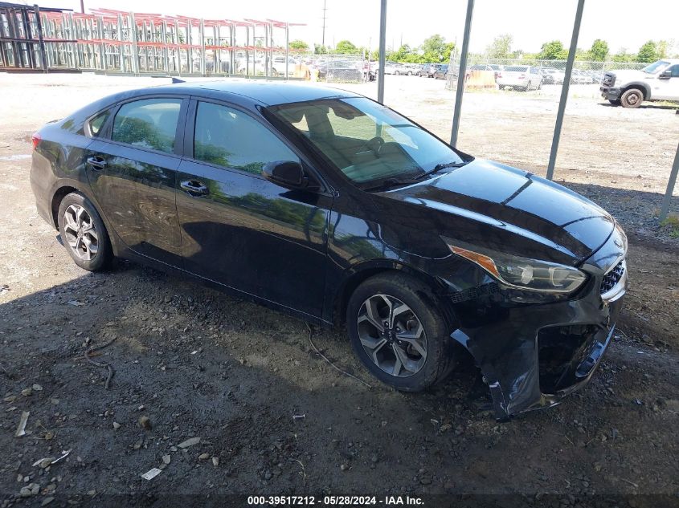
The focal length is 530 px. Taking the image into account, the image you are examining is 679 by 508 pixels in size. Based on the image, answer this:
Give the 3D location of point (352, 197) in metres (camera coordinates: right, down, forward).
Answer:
(0.08, -0.34, 3.12)

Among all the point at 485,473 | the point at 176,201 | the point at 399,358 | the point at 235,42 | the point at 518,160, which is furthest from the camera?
the point at 235,42

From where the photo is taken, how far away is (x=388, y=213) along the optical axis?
3.02m

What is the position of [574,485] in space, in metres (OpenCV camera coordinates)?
(1.12, 1.10, 2.50)

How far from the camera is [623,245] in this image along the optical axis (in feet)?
10.4

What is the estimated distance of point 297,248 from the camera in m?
3.28

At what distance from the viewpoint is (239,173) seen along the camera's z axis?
3.49 meters

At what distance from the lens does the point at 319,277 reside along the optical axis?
10.6ft

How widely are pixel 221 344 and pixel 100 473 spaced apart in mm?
1246

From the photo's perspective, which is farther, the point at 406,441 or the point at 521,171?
the point at 521,171

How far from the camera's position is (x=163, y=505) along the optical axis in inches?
93.7

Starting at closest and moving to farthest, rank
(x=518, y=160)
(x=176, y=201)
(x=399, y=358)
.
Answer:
(x=399, y=358), (x=176, y=201), (x=518, y=160)

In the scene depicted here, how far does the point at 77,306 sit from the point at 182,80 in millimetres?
2180

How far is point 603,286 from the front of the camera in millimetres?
2818

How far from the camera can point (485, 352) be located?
2709mm

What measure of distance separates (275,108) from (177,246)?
125 cm

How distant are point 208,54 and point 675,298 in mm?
34493

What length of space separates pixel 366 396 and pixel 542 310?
114cm

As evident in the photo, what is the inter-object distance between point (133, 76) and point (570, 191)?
101 ft

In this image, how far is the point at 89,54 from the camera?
34.6 metres

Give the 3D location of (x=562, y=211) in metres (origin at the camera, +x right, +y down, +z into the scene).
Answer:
(1.37, -0.26, 3.24)

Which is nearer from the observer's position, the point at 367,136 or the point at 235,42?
the point at 367,136
